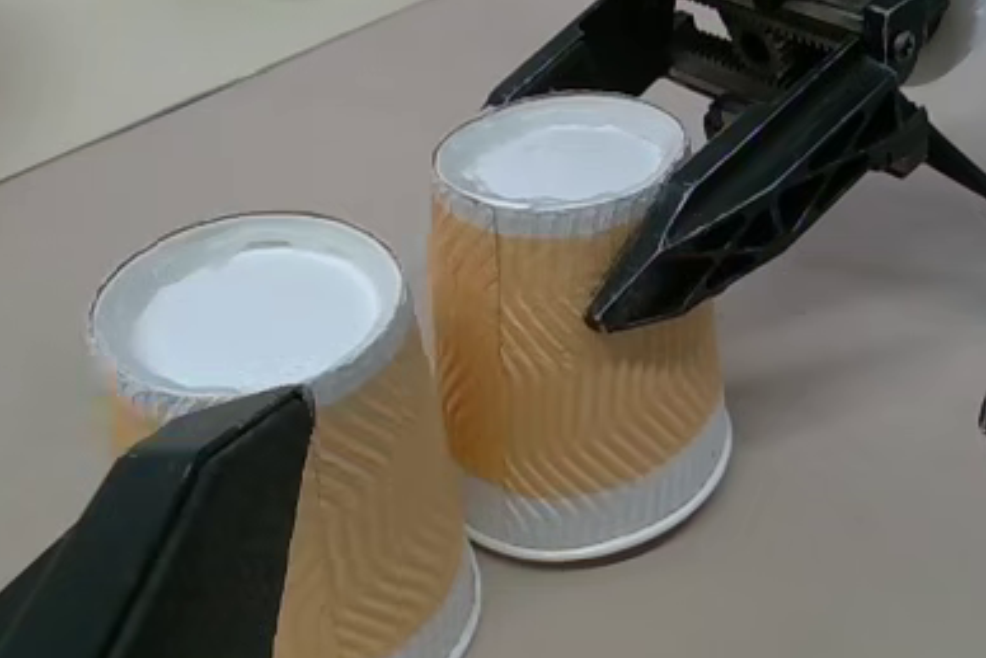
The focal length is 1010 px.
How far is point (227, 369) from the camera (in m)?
0.155
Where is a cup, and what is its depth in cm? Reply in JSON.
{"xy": [590, 438], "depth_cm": 20.7}
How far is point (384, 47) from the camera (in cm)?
41.9
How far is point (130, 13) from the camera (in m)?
0.441
